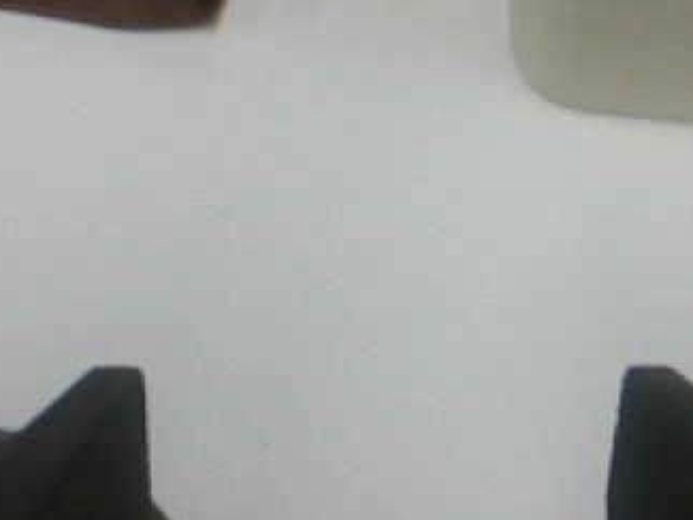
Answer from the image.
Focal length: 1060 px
Prompt: What's the distance from my viewpoint to pixel (291, 37)? Roughly is fine.
Response: The camera is 429 millimeters from pixel (291, 37).

Prompt: Compute the depth of pixel (418, 254) in camera coordinates. Roughly is fine.
Response: I'd say 385 millimeters.

Prompt: For the log: distance between pixel (418, 254) and pixel (325, 103)? Roughly is fine.
Response: Approximately 75 millimeters.

